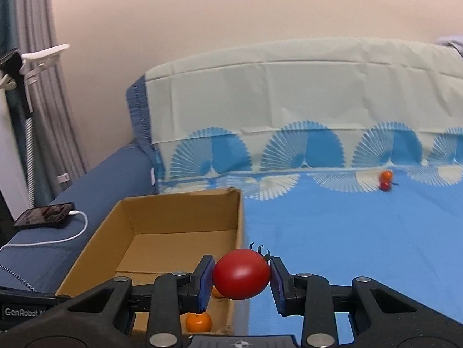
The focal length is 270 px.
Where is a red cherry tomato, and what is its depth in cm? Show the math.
Pixel: (242, 274)
Endpoints: (218, 290), (264, 258)
Apparent span = √((264 − 218)² + (290 − 258)²) = 56 px
Physical span ≈ 2.8 cm
Distance from the camera = focal length × physical span ÷ apparent span = 270 × 2.8 ÷ 56 = 13.5 cm
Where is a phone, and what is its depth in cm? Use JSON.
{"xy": [49, 216], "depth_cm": 45.6}
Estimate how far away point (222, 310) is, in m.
0.410
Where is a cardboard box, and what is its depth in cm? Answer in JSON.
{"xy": [149, 237], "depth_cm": 61.1}
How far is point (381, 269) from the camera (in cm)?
45.9
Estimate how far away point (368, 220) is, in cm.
59.6
